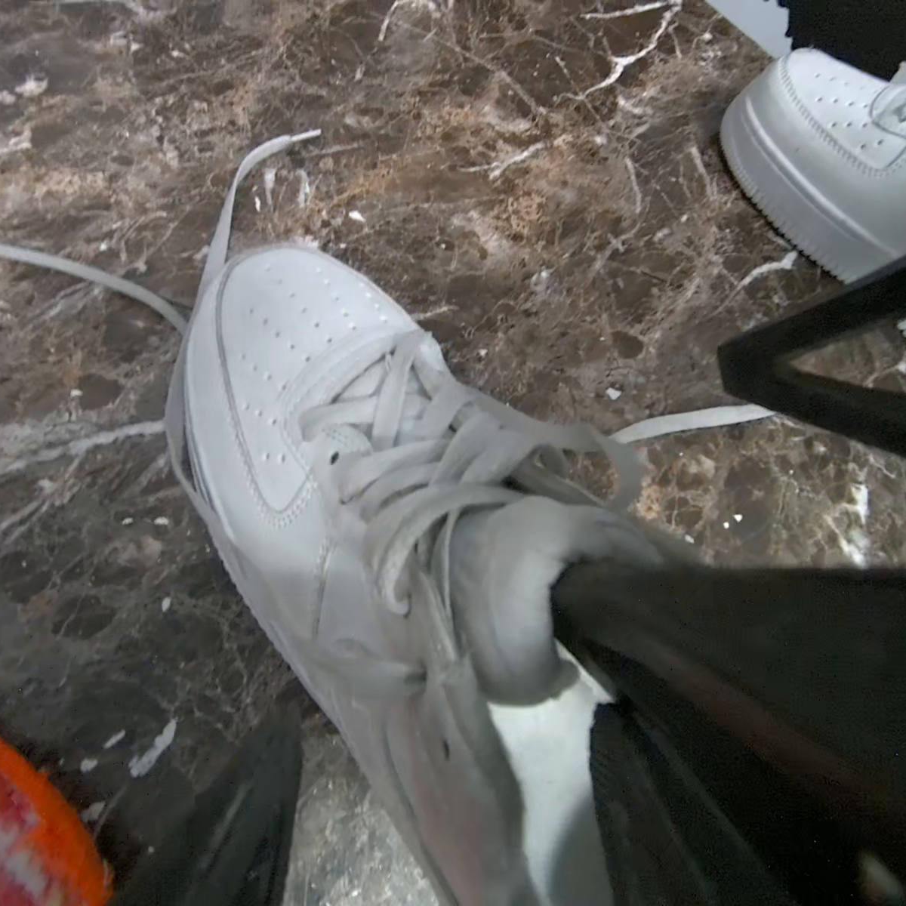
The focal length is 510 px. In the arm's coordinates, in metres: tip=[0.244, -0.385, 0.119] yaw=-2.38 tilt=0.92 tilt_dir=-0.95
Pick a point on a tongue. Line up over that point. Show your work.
Tongue: at (512, 596)
Going straight down, the gripper lands at: (389, 710)
Offset right in the image: about 0.009 m
Offset up in the image: about 0.020 m
Image right, in the arm's axes = (cos(yaw), sin(yaw)) = (cos(-2.38), sin(-2.38)) = (-0.724, -0.690)
Image up, in the arm's axes = (-sin(yaw), cos(yaw)) = (0.690, -0.724)
Move = offset right * image right + offset up * image up = 0.009 * (-0.724, -0.690) + 0.020 * (0.690, -0.724) = (0.007, -0.021) m
New position = tip + move = (0.244, -0.385) + (0.007, -0.021) = (0.251, -0.406) m
Distance to move = sqrt(0.007^2 + (-0.021)^2) = 0.022 m
Already lined up (within 0.02 m)? 0.022 >= 0.02, so no
